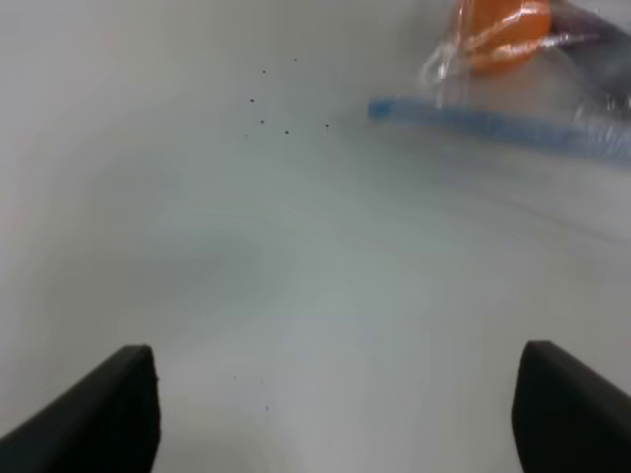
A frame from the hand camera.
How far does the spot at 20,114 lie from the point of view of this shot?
It's roughly 0.506 m from the lens.
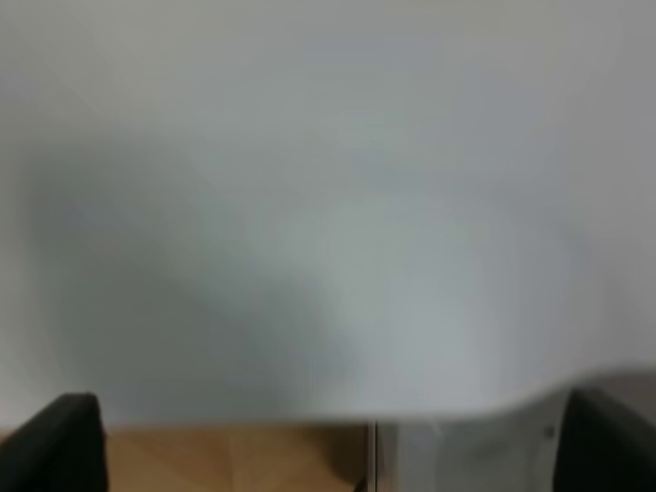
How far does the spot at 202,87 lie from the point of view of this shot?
It's roughly 0.236 m from the lens.
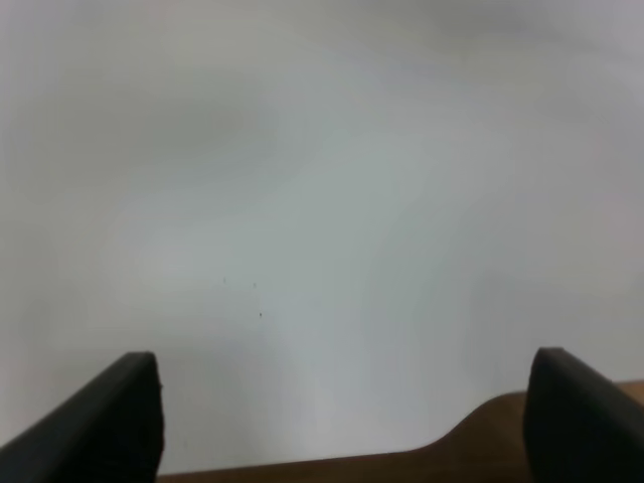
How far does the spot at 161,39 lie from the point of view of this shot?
It's roughly 0.398 m from the lens.
